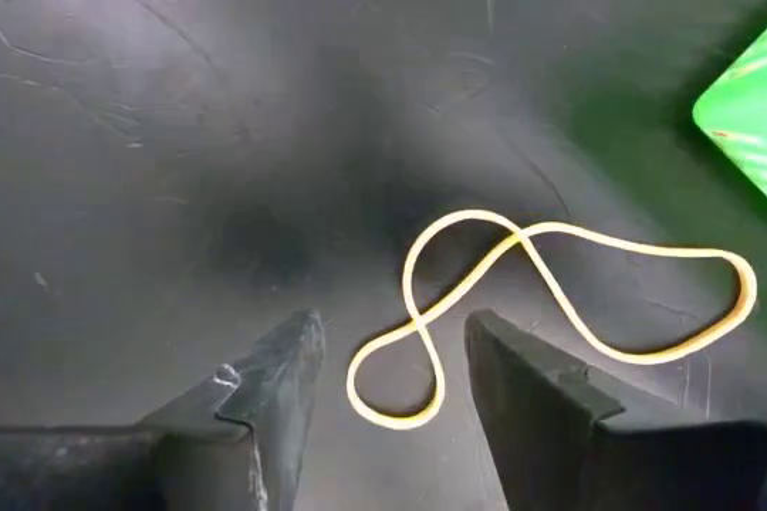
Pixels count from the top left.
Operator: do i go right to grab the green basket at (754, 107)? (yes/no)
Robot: Yes
